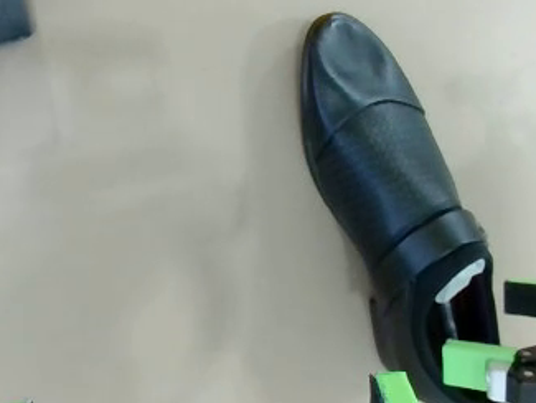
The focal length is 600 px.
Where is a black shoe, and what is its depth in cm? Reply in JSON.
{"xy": [376, 162], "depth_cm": 34.8}
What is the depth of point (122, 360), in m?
0.393
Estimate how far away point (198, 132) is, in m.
0.377
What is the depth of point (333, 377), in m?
0.430
